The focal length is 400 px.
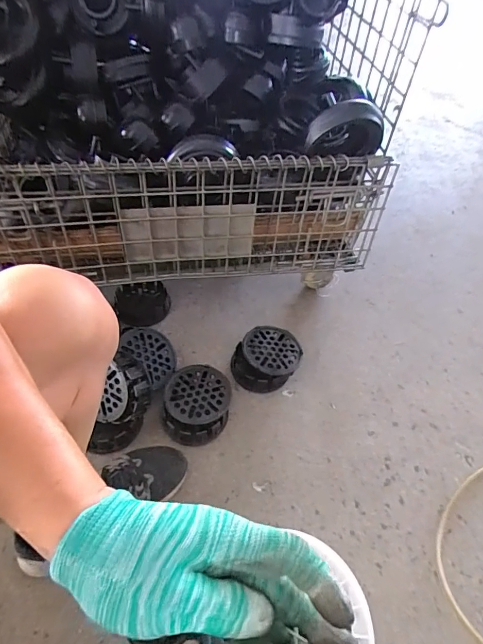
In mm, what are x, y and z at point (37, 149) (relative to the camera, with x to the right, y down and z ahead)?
(-444, -375, 871)

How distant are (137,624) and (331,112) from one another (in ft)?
2.27

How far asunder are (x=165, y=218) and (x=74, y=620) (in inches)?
26.01

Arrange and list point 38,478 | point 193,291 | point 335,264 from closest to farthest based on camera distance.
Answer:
point 38,478 → point 335,264 → point 193,291

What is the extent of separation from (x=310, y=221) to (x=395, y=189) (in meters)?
0.71

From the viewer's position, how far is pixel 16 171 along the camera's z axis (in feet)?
2.00

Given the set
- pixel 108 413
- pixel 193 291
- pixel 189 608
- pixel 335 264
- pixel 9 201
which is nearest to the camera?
pixel 189 608

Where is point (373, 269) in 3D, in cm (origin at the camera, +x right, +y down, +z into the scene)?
(35.8, -14.2, 109.0)

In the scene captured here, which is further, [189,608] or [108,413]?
[108,413]

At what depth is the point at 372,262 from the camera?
109.9cm

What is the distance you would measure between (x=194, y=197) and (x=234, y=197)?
73mm

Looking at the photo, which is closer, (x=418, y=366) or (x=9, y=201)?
(x=9, y=201)

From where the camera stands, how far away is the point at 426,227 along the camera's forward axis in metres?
1.27

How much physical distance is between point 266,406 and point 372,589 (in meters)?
0.36

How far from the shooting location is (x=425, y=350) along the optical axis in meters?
0.96

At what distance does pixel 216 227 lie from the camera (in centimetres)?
75.5

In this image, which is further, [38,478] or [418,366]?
[418,366]

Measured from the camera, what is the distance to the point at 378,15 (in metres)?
0.72

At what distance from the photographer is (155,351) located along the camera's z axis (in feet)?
2.78

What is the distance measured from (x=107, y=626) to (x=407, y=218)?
1.30 metres

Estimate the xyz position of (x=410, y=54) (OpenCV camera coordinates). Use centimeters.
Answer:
(27.7, -44.0, 66.0)

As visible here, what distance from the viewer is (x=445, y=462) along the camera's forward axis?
31.11 inches

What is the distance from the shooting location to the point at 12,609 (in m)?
0.60
